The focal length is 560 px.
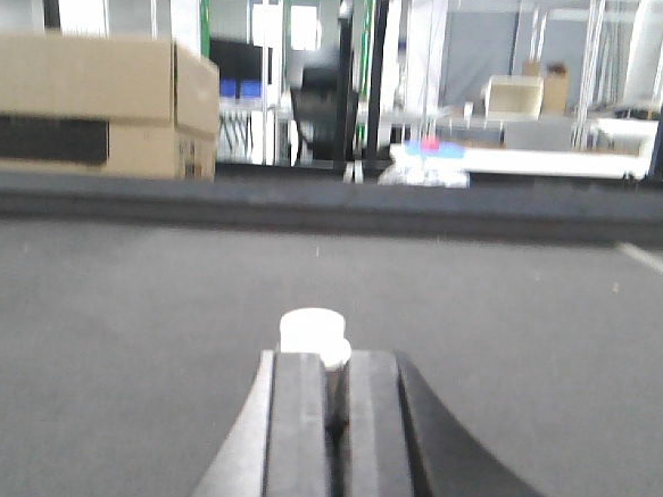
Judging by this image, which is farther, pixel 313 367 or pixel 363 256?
pixel 363 256

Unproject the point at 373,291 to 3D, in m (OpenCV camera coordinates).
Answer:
(0.049, 0.050, 0.653)

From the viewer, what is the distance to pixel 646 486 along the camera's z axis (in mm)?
347

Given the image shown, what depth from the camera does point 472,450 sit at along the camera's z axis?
0.288ft

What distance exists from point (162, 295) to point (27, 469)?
0.290 metres

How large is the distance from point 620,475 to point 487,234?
1.897 ft

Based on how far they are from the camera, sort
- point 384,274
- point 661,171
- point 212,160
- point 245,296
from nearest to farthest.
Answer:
point 245,296, point 384,274, point 212,160, point 661,171

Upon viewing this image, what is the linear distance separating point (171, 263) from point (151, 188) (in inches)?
8.72

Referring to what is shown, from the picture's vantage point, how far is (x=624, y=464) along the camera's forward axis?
36.6 cm

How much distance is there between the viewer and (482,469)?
8.3 centimetres

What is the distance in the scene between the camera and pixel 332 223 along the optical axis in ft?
2.998

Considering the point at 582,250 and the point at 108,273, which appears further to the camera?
the point at 582,250

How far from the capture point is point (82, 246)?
781 millimetres

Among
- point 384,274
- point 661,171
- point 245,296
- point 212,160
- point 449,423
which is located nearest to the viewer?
point 449,423

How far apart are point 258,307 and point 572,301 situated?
13.88 inches

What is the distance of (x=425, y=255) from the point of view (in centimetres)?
79.2

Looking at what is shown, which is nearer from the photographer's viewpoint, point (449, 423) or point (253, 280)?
point (449, 423)

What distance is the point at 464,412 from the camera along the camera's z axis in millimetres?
420

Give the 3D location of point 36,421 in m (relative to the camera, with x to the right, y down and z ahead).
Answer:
(-0.202, 0.119, 0.392)

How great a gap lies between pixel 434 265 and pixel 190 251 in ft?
1.093

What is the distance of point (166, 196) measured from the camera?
89.9cm

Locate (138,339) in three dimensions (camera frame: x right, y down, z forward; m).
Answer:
(-0.176, 0.083, 0.517)

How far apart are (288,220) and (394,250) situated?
19.7 centimetres
